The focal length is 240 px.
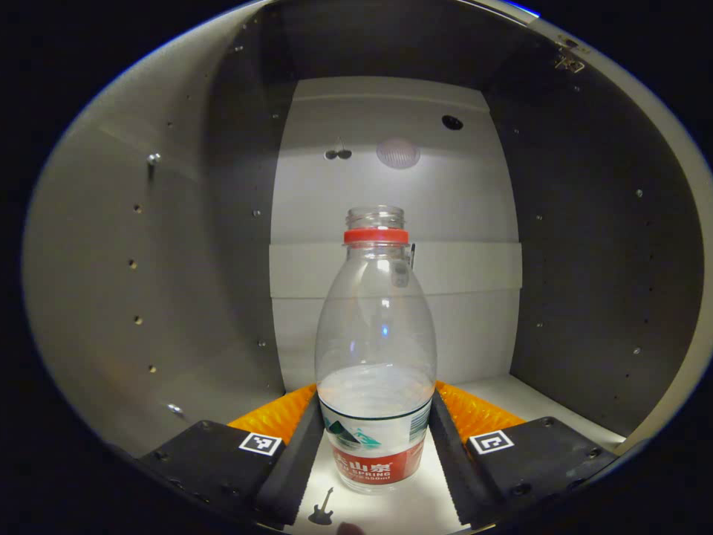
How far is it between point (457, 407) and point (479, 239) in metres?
0.26

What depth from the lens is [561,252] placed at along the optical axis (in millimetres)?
201

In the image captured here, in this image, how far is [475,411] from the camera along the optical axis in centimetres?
8.4

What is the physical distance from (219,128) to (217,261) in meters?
0.13

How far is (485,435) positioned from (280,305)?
26.4cm

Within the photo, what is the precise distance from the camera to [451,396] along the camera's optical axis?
10.5 cm

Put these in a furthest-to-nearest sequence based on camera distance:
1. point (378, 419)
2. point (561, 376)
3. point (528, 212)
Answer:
point (528, 212) → point (561, 376) → point (378, 419)

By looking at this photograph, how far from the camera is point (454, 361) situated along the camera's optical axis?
0.28m

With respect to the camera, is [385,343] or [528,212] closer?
[385,343]

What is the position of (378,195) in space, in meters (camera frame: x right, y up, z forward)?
(0.026, 0.103, 0.284)

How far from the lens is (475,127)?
296 mm

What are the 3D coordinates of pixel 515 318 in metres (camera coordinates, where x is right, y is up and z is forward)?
(0.234, -0.086, 0.286)

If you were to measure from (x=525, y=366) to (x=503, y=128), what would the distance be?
429mm

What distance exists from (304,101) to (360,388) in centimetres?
42.7

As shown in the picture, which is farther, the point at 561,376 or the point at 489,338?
the point at 489,338

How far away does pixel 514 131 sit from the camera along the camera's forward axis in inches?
9.70

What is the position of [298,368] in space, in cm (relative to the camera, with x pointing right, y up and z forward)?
(-7.9, -15.1, 28.4)

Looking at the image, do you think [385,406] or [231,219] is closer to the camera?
[385,406]

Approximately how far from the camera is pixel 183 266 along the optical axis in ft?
0.42

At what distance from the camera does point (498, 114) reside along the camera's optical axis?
0.892ft

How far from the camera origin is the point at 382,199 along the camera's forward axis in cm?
28.4

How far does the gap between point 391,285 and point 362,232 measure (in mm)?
29

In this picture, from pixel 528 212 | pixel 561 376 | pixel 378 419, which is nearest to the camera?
pixel 378 419
